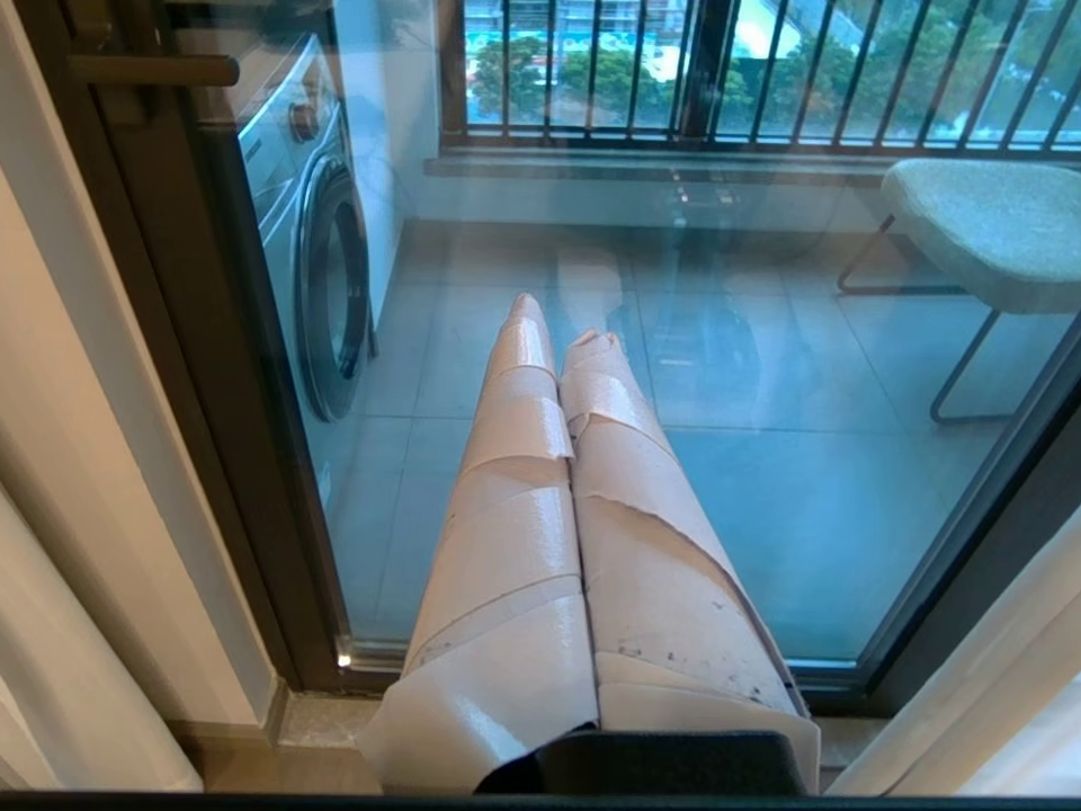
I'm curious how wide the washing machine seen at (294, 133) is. 10.0 centimeters.
